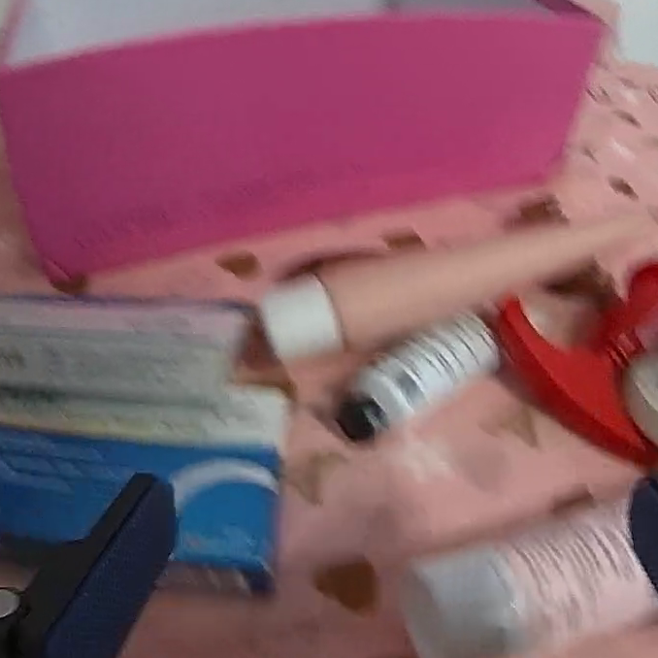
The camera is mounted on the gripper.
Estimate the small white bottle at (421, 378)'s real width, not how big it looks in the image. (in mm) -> 23
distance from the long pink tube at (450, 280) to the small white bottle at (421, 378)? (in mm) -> 36
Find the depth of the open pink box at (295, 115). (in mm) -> 230
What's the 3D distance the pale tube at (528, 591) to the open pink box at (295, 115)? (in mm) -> 191
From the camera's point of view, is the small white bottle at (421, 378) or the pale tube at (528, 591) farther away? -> small white bottle
